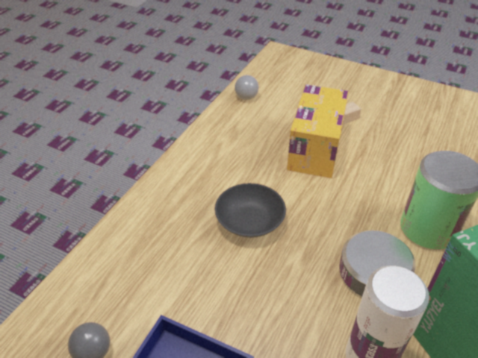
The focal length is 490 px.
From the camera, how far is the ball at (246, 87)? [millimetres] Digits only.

831

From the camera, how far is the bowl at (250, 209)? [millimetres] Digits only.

670

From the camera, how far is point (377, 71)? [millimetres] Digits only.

930

